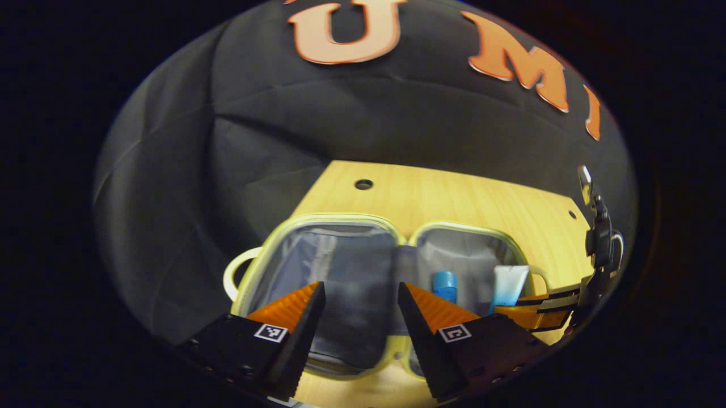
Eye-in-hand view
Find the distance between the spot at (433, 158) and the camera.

0.539 meters or so.

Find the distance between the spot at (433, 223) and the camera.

0.315 meters or so.

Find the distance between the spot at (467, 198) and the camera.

0.487 meters or so.

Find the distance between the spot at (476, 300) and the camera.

0.240 meters or so.

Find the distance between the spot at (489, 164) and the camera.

0.493 meters or so.

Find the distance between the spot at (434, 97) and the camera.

0.371 meters or so.

